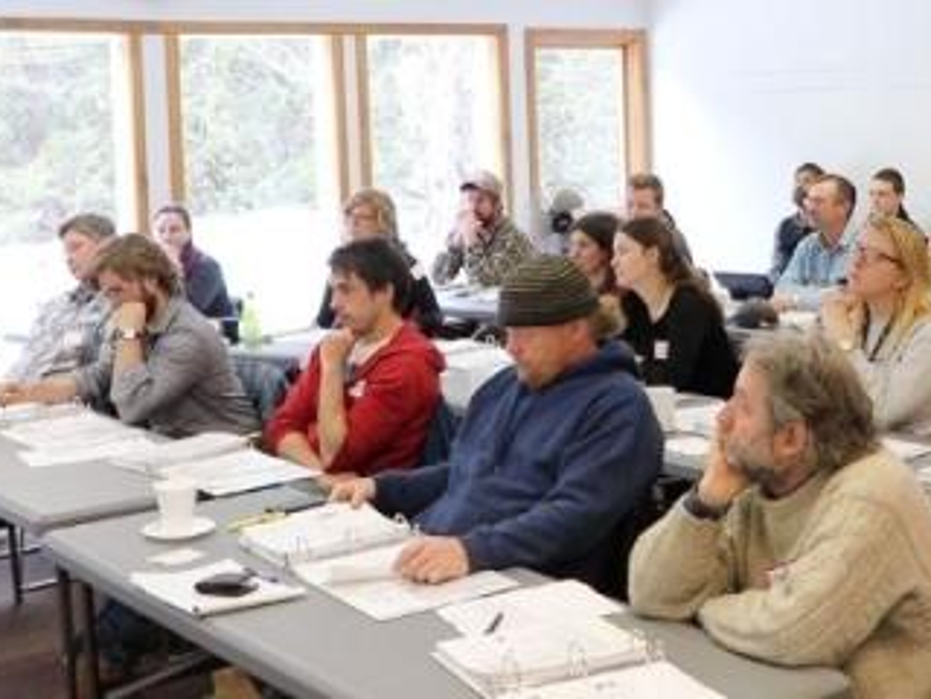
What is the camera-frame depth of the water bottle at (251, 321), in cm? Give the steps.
Edge pixels: (248, 292), (254, 345)
Real size parallel to the image plane ~ 21.5 cm
Apparent size = sqrt((254 - 248)**2 + (345 - 292)**2) = 53 px
Focal length ~ 1530 px
Distance from the camera = focal length * real size / apparent size = 1530 * 21.5 / 53 = 620.7 cm
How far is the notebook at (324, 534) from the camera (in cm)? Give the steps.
Edge pixels: (239, 539), (411, 531)
Real size parallel to the image plane ~ 32.5 cm
Apparent size = sqrt((411 - 239)**2 + (539 - 531)**2) = 172 px
Distance from the camera = focal length * real size / apparent size = 1530 * 32.5 / 172 = 289.1 cm
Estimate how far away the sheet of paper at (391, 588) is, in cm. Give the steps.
Edge pixels: (294, 568), (518, 585)
Real size parallel to the image plane ~ 38.0 cm
Apparent size = sqrt((518 - 294)**2 + (585 - 568)**2) = 225 px
Distance from the camera = focal length * real size / apparent size = 1530 * 38.0 / 225 = 258.4 cm
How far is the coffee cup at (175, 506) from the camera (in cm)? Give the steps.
Edge pixels: (175, 478), (175, 527)
Real size parallel to the image plane ~ 9.8 cm
Apparent size = 527 - 478 = 49 px
Distance from the camera = focal length * real size / apparent size = 1530 * 9.8 / 49 = 306.0 cm
